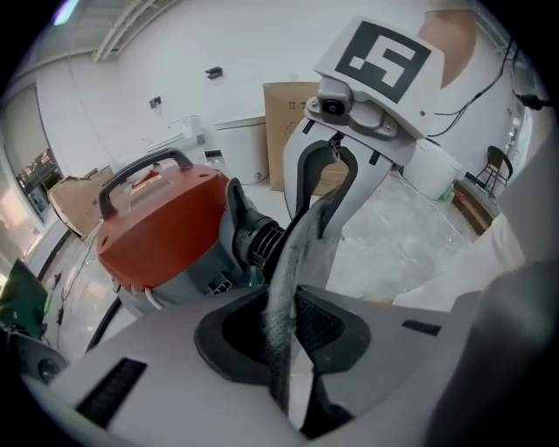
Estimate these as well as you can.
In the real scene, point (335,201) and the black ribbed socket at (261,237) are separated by 8 cm, point to point.
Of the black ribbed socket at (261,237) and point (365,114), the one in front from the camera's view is point (365,114).
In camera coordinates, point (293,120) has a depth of 58 cm.
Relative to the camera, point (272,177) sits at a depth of 87 cm.
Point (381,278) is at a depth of 45 cm.
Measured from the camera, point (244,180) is 99 cm away.
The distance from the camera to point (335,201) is 11 cm.
